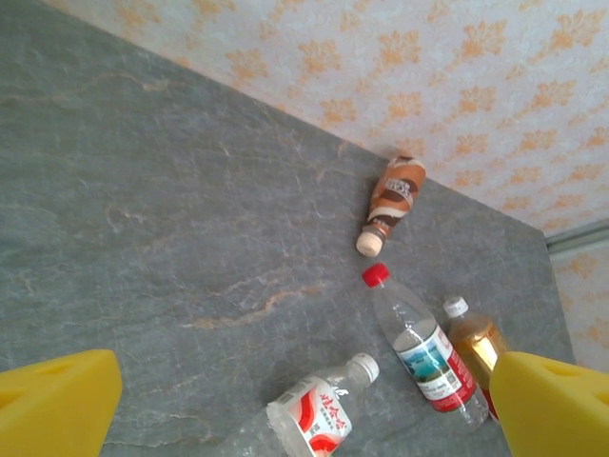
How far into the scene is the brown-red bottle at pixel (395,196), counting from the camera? Approximately 0.517 m.
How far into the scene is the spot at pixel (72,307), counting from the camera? Approximately 0.320 m.
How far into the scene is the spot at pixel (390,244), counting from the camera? Approximately 0.553 m.
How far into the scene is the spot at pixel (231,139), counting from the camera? Approximately 0.470 m.
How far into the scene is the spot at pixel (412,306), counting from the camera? Approximately 0.460 m.
